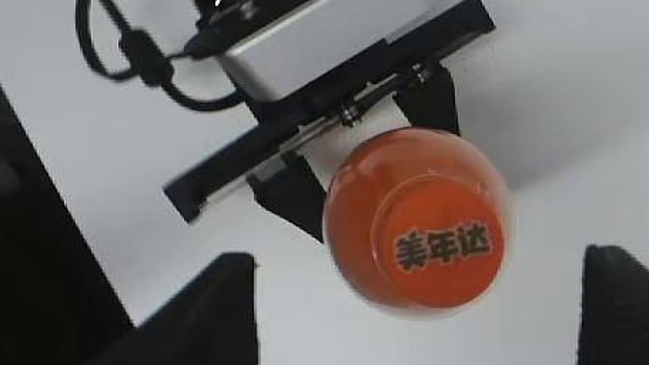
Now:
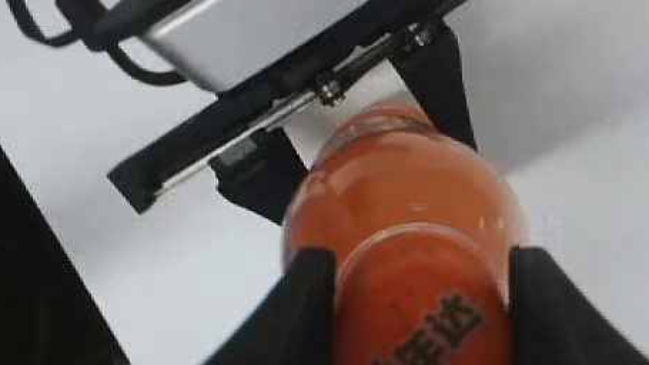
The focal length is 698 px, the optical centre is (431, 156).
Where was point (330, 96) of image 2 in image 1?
[349, 118]
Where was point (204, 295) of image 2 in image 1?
hidden
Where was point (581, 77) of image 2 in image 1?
[561, 124]
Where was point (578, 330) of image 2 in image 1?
on the gripper
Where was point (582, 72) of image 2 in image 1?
[562, 119]
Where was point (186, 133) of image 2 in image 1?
[228, 151]
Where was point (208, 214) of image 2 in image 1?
[230, 237]
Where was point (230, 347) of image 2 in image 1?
on the gripper
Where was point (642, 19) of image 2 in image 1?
[613, 76]
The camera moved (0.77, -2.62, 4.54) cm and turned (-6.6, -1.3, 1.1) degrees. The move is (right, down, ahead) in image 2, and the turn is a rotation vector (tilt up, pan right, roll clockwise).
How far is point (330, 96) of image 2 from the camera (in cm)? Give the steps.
In image 1: (349, 118)
Lens distortion: small
With the camera's turn undone = (349, 118) rotated by (6.6, 1.3, -1.1) degrees = (363, 38)
Disparity in y = 38 - 96 = -58 px
Pixels from centre = 38 - 156 = -118 px
Depth = (focal length · move down - pixels from centre · move ahead) / disparity = (698 · (-2.62) - (-118) · 4.54) / (-58) = (-1828.76 - (-535.72)) / (-58) = -1293.04 / (-58) = 22.3 cm
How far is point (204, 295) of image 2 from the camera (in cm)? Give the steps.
In image 1: hidden, so can't triangulate
Depth ≈ 34.5 cm
